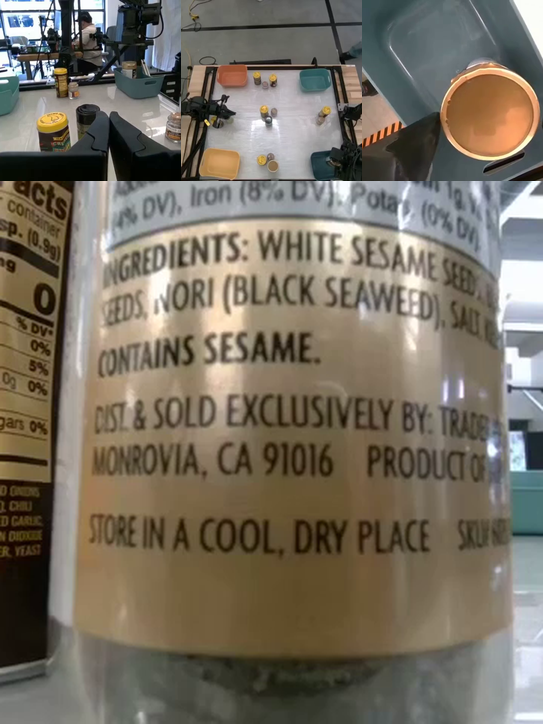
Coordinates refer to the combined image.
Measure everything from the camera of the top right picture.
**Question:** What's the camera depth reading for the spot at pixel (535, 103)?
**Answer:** 8.9 cm

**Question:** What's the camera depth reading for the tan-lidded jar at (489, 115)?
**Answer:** 9.8 cm

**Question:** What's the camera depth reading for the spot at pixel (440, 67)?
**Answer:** 20.6 cm

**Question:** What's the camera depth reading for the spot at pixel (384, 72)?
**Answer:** 19.0 cm

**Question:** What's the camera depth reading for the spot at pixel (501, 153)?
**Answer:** 10.0 cm

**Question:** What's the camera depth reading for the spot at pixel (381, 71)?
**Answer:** 18.6 cm

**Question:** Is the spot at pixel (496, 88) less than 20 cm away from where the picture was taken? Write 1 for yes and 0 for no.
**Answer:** 1

